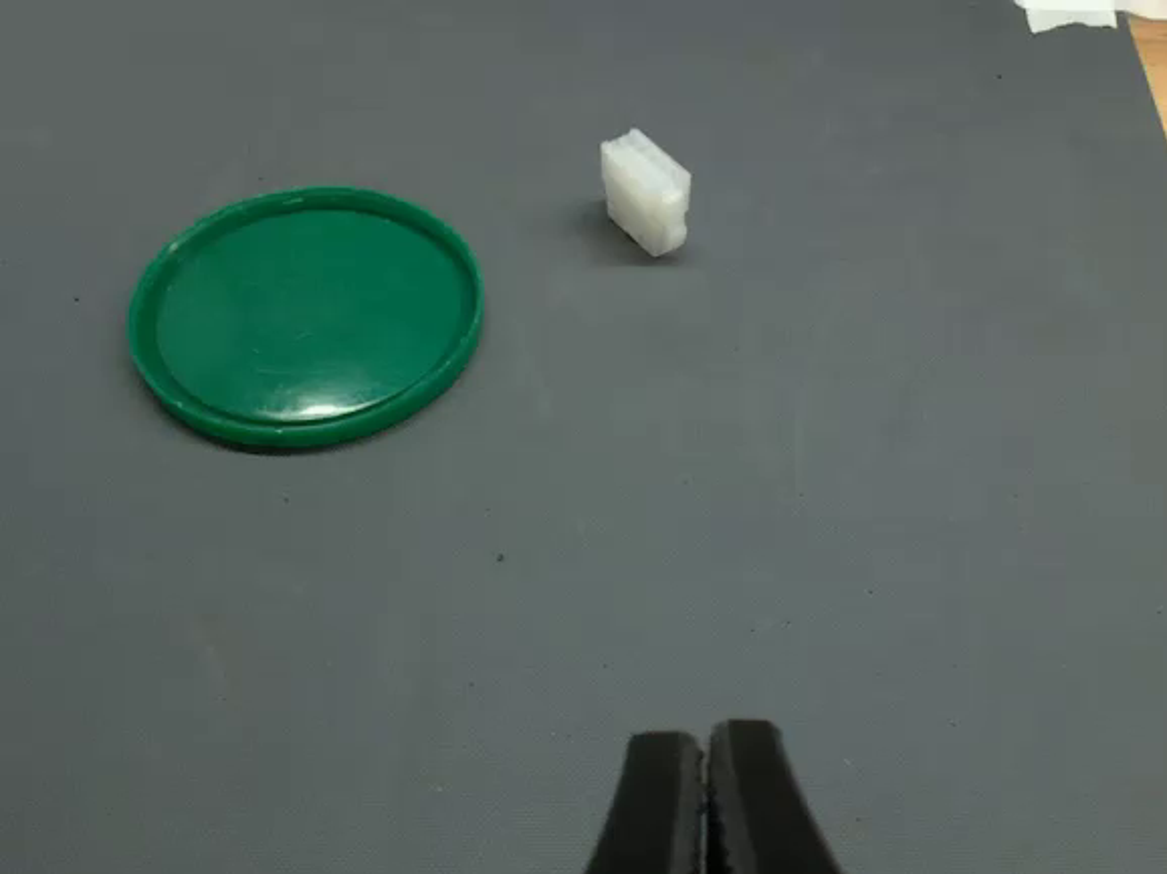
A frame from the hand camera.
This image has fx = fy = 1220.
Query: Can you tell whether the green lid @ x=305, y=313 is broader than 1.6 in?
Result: yes
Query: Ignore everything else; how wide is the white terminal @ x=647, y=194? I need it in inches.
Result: 1.3 in
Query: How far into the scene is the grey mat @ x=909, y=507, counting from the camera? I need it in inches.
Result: 11.4 in
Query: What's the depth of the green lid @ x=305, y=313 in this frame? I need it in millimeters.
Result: 318 mm
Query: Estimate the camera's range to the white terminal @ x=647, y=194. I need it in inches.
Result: 12.8 in
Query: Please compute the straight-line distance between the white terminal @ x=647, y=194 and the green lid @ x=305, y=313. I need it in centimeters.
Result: 9.4 cm
